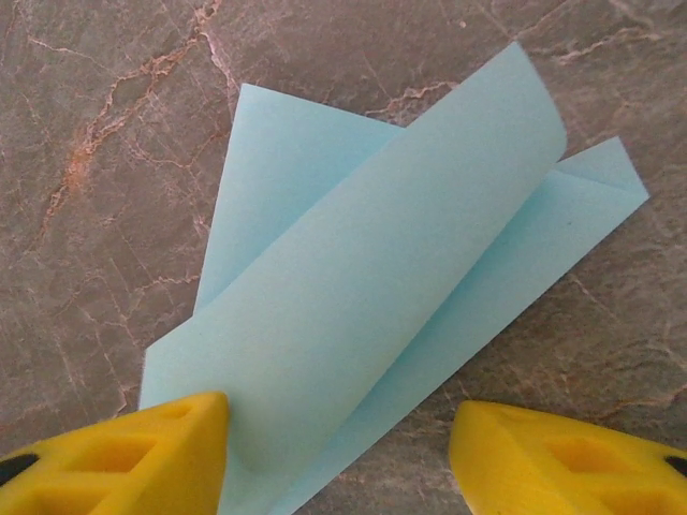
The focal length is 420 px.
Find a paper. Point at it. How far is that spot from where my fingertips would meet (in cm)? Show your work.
Where the fingertips would meet: pixel (349, 411), depth ≈ 9.3 cm
Paper: pixel (333, 260), depth ≈ 8.4 cm
Ahead = object depth - fingertip depth = 8.4 - 9.3 = -0.9 cm
Right of the fingertips ≈ -0.3 cm
Down from the fingertips ≈ -3.4 cm
Distance = √(ahead² + right² + down²) = √((-0.9)² + (-0.3)² + (-3.4)²) = 3.5 cm
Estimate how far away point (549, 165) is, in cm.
7.1
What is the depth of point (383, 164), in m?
0.080
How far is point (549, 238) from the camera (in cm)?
7.7
